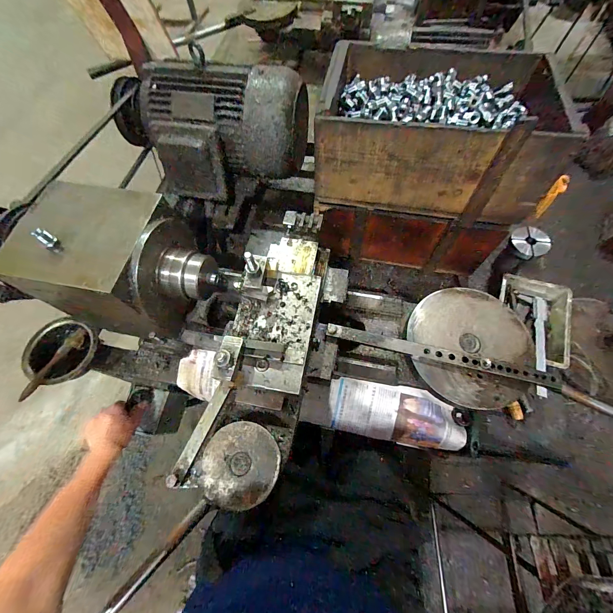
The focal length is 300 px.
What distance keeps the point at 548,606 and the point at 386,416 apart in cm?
38.8

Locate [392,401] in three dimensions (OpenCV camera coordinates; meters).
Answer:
(0.152, 0.169, 0.527)

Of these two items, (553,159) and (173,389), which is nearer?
(553,159)

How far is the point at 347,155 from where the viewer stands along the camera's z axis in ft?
1.50

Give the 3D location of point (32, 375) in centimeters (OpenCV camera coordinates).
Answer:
(-51.0, 12.8, 55.0)

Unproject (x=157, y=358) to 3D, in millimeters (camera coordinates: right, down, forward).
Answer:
(-313, 109, 621)

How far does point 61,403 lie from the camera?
1302 millimetres

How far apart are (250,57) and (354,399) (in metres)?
1.30

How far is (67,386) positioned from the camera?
1.30 m

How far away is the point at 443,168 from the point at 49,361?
774 mm

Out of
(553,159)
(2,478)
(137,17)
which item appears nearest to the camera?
(553,159)

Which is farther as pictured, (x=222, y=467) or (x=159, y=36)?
(x=159, y=36)

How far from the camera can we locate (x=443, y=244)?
22.09 inches

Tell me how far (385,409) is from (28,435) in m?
1.57

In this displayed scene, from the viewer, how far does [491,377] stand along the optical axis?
42.9 cm

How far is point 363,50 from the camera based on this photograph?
0.55m

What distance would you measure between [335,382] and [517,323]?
1.013 feet

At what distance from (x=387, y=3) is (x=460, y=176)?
95.1cm

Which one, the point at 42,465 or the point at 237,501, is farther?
the point at 42,465

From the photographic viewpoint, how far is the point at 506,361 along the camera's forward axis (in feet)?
1.44

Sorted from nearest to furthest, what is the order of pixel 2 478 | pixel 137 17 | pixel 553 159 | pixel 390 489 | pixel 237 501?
pixel 237 501 < pixel 553 159 < pixel 390 489 < pixel 137 17 < pixel 2 478

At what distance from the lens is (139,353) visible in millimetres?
625

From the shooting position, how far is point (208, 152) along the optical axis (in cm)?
52.8
